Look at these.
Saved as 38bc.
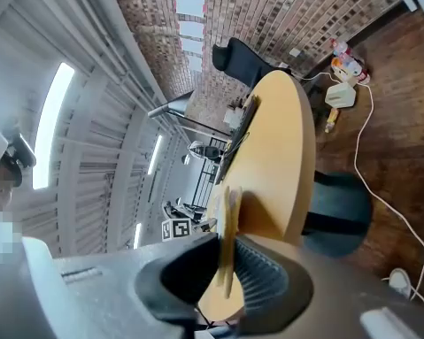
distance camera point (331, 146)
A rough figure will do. 0.8 m.
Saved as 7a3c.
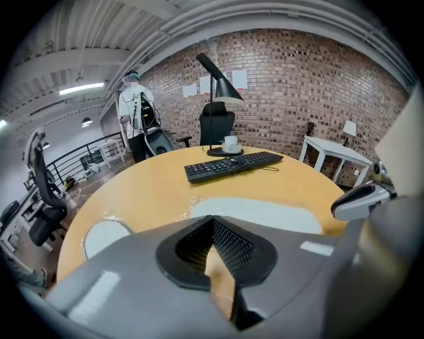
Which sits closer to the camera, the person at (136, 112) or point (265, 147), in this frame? The person at (136, 112).
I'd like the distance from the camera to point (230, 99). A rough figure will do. 0.4 m.
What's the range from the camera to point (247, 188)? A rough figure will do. 0.3 m.
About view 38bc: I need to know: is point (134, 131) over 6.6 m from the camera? No.
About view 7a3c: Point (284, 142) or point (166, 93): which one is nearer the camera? Point (284, 142).
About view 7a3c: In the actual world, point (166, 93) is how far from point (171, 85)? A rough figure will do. 0.2 m.
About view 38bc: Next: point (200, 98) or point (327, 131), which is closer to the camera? Point (327, 131).
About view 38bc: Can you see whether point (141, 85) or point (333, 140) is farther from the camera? Point (141, 85).
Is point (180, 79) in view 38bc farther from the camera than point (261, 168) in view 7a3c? Yes.
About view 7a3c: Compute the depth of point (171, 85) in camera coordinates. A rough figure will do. 1.6 m.
